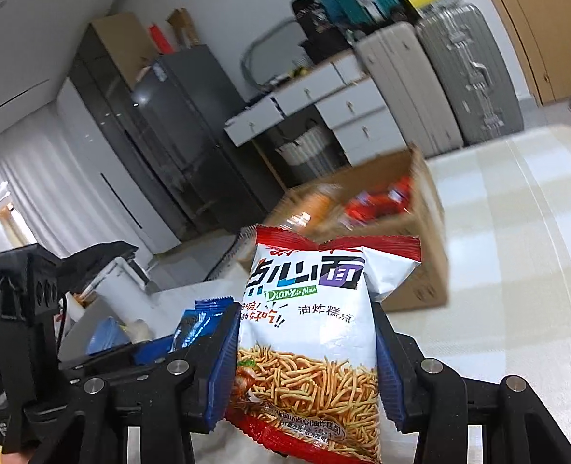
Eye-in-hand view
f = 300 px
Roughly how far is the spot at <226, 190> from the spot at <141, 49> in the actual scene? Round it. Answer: around 1.6 m
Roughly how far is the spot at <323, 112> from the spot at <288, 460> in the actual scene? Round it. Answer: around 1.6 m
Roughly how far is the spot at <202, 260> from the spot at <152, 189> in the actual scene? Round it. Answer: around 0.9 m
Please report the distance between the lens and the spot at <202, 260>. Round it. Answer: around 2.4 m
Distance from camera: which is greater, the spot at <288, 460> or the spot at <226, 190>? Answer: the spot at <226, 190>
